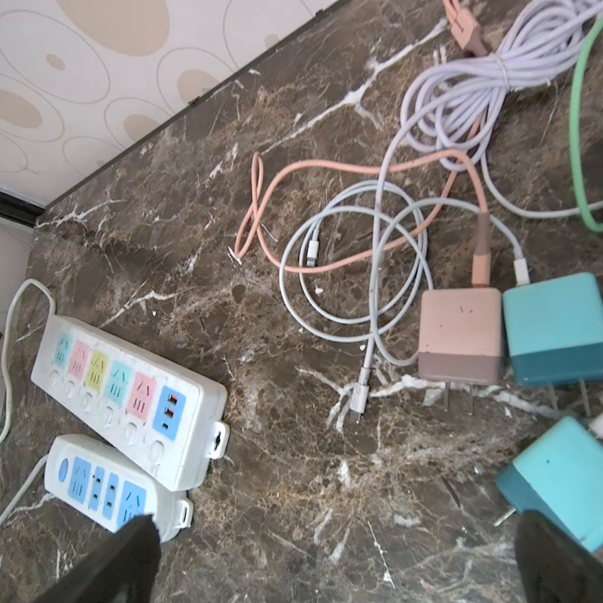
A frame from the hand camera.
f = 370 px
If the teal plug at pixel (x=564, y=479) were nudged slightly to the right from the camera's view, would the teal plug and the multi-colour power strip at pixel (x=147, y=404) end up closer together or further apart?
Further apart.

To stop the teal plug from being pushed sideways into the multi-colour power strip, which side of the teal plug should a stopper go on, left or right, as the camera sees it?
Left.

